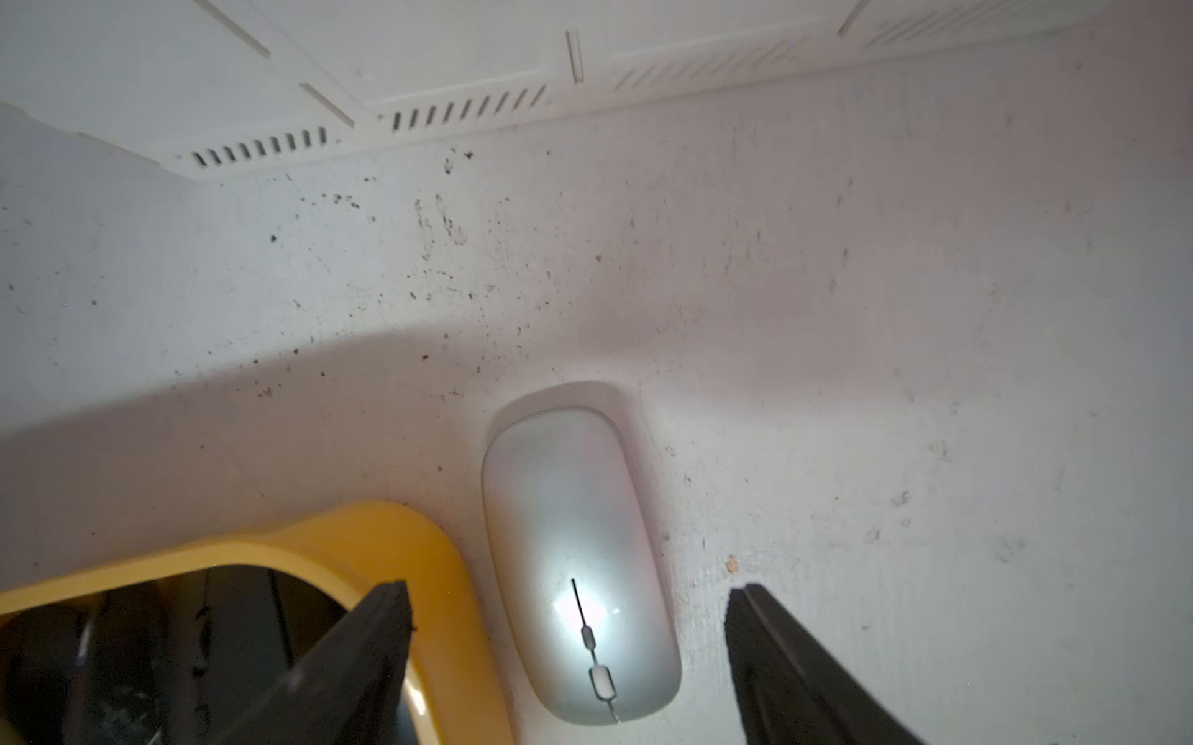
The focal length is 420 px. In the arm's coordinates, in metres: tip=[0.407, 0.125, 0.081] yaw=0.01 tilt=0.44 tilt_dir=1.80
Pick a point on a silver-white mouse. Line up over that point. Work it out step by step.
Silver-white mouse: pixel (573, 560)
Where the gripper would land: (595, 521)
Gap right in the image ≈ -0.007 m
Gap up in the image ≈ -0.012 m
Image right, in the arm's axes = (cos(yaw), sin(yaw)) = (cos(0.01), sin(0.01)) = (1.000, 0.010)
Image up, in the arm's axes = (-sin(yaw), cos(yaw)) = (-0.010, 1.000)
Move = gap right × image right + gap up × image up = -0.007 × (1.000, 0.010) + (-0.012) × (-0.010, 1.000) = (-0.007, -0.012) m
New position = tip + move = (0.407, 0.125) + (-0.007, -0.012) = (0.400, 0.113) m
Distance to move = √((-0.007)² + (-0.012)²) = 0.014 m
Lined up already (within 0.02 m)? 0.014 < 0.02, so yes
